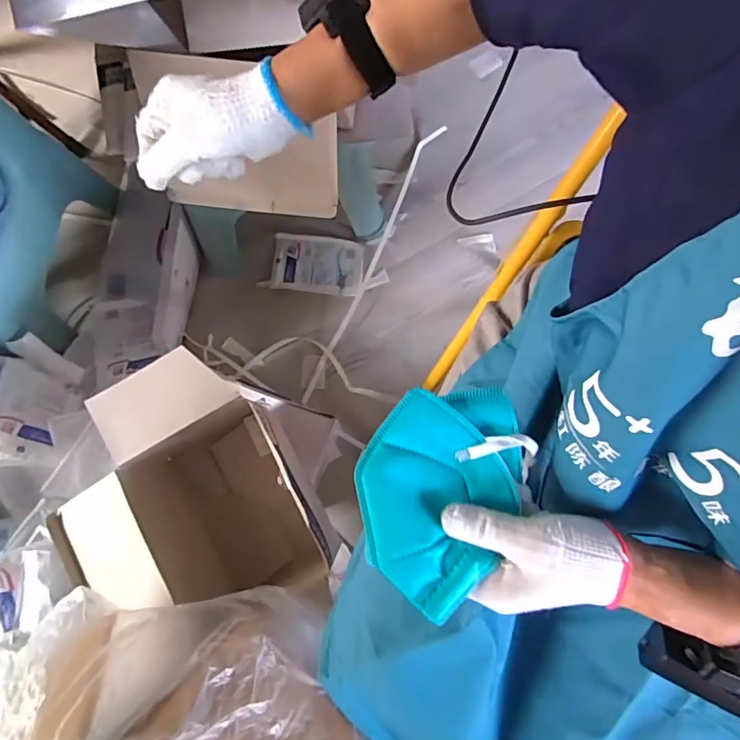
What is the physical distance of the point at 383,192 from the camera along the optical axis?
1125 millimetres

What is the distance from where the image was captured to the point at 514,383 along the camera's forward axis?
0.423 m

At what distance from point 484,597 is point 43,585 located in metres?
0.771

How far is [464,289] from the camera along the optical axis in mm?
1102

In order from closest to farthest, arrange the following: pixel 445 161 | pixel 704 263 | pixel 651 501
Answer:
pixel 704 263 < pixel 651 501 < pixel 445 161

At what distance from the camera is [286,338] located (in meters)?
1.068

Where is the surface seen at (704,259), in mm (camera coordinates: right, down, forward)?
(134, -44, 202)

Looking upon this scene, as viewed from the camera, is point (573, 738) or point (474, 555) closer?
point (474, 555)

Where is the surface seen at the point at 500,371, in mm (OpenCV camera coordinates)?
(126, 1, 488)

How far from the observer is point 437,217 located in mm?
1126

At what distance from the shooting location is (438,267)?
43.43 inches

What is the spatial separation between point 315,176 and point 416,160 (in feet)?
1.559

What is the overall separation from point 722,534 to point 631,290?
0.176 metres

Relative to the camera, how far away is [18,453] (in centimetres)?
80.8

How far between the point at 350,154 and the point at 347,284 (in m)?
0.290

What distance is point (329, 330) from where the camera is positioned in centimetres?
108.3

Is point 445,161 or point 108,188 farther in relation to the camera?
point 445,161

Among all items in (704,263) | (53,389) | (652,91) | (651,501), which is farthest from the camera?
(53,389)

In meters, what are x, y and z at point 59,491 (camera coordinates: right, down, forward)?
(-0.519, 0.203, 0.841)

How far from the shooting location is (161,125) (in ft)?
1.379

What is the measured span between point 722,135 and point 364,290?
34.57 inches

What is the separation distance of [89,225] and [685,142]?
1190 millimetres

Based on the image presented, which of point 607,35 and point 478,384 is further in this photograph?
point 478,384
